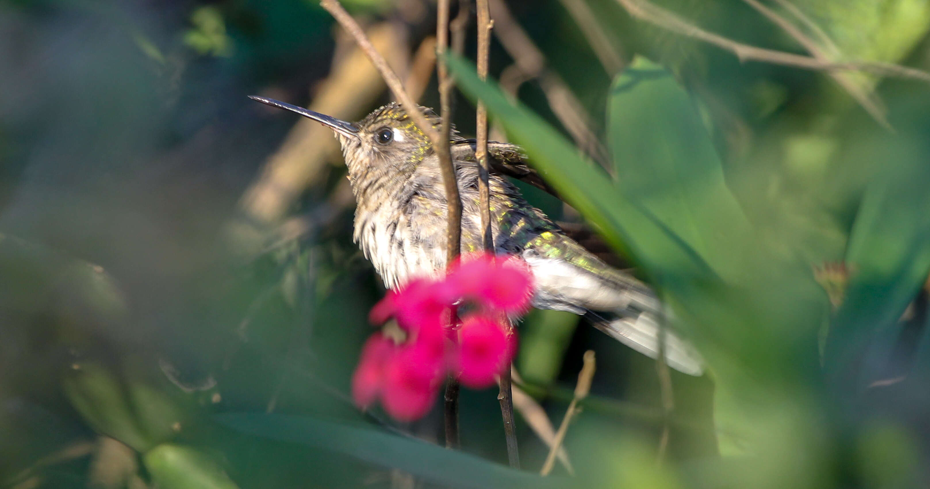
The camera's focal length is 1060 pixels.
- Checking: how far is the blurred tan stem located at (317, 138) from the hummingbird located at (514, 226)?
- 7.3cm.
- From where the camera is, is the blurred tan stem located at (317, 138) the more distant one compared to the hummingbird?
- Yes.
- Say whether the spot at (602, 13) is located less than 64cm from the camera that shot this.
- Yes.
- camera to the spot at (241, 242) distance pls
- 24.4cm.
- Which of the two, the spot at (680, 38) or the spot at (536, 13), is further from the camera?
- The spot at (536, 13).
